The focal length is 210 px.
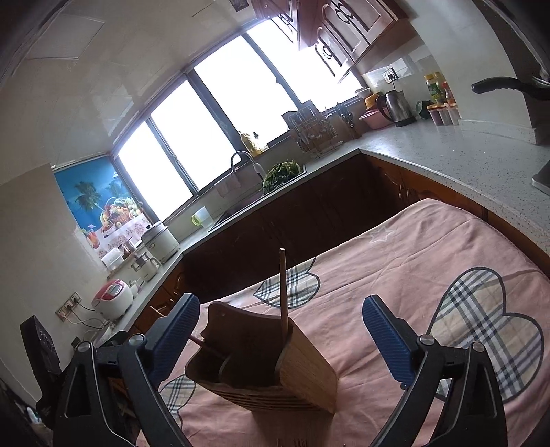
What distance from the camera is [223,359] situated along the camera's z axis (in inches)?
9.61

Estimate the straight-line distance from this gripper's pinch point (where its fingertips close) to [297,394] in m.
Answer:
0.116

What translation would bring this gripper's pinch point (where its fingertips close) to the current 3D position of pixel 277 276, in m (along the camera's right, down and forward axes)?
(-0.005, 0.070, 0.420)

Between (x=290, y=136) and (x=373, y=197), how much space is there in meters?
0.833

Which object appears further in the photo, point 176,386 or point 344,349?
point 176,386

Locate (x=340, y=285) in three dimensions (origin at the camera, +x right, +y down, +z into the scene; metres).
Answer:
(0.119, 0.096, 0.392)

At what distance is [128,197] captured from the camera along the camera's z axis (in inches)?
77.41

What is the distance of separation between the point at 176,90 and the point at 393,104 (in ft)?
6.521

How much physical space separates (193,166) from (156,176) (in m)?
0.499

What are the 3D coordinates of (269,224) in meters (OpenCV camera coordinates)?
(-0.062, -0.075, 1.340)

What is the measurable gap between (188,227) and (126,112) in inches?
57.39

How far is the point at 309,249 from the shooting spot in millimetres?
1402

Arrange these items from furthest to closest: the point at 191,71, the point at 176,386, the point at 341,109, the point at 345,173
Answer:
the point at 191,71 → the point at 341,109 → the point at 345,173 → the point at 176,386

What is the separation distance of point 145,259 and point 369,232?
1.558m

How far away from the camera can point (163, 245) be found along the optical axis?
1.556 m

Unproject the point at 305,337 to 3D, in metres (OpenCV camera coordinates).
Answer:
(0.027, 0.108, 0.206)

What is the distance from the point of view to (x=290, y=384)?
0.504 ft

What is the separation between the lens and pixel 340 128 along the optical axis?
1.374 m

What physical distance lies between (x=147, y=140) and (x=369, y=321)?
2.556 metres

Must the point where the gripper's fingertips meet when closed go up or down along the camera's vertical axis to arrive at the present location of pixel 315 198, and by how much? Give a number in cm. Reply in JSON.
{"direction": "up", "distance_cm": 25.7}

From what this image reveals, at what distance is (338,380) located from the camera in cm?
23.2

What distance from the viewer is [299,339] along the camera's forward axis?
0.193 meters

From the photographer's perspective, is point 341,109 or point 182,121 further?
point 182,121

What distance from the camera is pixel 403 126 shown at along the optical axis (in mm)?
957

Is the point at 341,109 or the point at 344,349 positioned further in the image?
the point at 341,109

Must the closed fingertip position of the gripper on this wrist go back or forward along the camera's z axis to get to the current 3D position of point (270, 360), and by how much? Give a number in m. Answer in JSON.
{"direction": "forward", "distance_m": 0.081}

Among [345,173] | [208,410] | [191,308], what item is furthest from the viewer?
[345,173]
